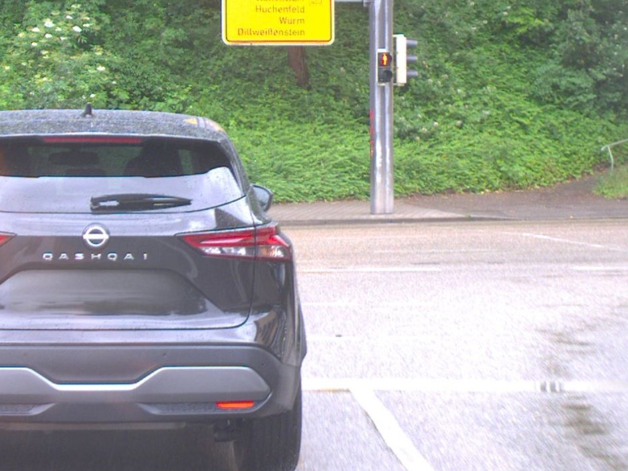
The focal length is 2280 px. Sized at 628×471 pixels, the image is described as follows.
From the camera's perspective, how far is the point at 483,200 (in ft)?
144

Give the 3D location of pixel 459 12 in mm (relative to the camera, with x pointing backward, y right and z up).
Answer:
(-48534, 3088, 4725)

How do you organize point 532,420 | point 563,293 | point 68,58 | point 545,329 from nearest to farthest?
point 532,420, point 545,329, point 563,293, point 68,58

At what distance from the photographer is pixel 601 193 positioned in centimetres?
4523

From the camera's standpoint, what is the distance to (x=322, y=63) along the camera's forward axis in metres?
46.9

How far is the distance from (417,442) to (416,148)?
3425 centimetres

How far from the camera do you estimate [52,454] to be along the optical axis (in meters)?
8.87

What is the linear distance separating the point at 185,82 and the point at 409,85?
15.5ft

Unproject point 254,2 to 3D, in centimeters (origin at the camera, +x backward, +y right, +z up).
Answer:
(-3944, -103, 402)

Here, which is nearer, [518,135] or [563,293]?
[563,293]

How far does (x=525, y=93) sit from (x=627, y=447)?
1457 inches

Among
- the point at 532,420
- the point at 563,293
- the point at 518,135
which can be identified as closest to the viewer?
the point at 532,420

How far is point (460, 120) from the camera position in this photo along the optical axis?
46.3m

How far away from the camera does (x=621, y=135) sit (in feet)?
157

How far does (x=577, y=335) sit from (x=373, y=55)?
3062cm

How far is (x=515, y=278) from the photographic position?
82.3 ft

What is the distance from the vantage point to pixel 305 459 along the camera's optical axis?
362 inches

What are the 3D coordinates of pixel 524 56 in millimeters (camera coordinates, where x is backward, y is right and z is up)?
(-48579, 4470, 3790)

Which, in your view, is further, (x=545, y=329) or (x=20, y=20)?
(x=20, y=20)

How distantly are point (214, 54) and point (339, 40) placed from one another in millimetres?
7918

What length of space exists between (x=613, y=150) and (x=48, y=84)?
12180mm

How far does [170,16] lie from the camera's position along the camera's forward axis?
4615cm

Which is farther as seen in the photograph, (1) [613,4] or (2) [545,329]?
(1) [613,4]
